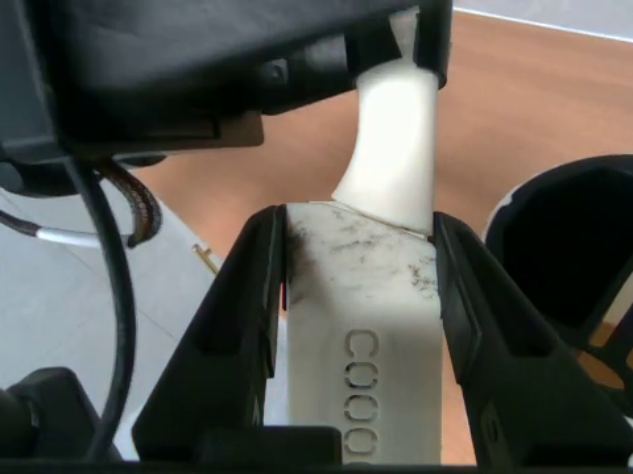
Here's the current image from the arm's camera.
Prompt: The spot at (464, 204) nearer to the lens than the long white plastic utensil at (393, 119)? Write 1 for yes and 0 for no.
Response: 0

